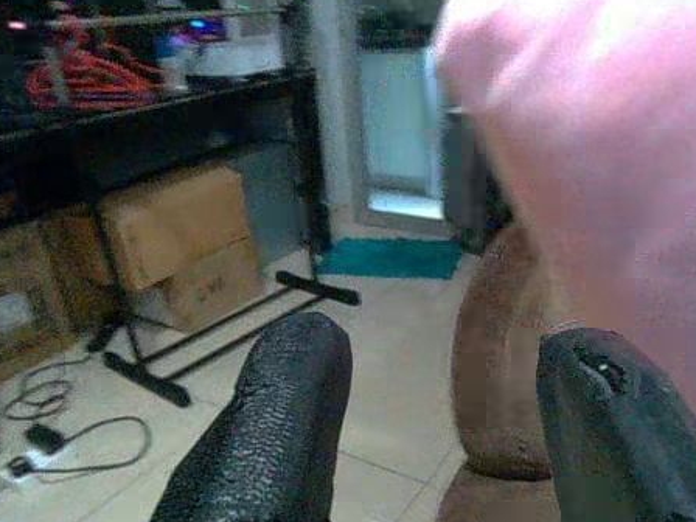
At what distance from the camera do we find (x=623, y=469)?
65 mm

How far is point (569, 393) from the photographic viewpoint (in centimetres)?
8.5

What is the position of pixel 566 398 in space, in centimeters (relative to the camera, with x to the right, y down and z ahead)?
(3.1, 1.9, 8.6)

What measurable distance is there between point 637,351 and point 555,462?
2.4 centimetres

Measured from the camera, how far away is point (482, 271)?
2.392ft

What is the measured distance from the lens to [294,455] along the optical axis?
0.212ft

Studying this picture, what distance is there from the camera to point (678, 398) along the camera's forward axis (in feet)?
0.233

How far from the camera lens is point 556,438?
93 mm

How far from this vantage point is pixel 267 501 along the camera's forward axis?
60 millimetres

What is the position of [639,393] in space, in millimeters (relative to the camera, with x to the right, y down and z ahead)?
(34, 16, 71)

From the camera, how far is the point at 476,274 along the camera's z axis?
0.732 m

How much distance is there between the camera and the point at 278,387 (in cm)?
7.3

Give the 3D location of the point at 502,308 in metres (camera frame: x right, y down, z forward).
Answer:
(0.172, 0.053, 0.688)
